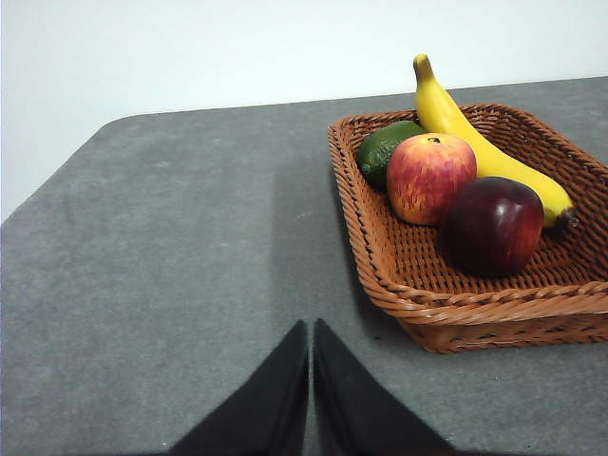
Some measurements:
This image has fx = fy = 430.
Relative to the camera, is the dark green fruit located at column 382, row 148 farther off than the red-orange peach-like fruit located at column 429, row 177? yes
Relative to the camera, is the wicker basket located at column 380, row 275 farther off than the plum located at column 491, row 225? no
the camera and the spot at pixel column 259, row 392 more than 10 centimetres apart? no
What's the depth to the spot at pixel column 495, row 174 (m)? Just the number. 0.351
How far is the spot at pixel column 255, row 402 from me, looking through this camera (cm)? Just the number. 8.0
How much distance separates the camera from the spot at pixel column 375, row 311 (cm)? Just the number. 29.1
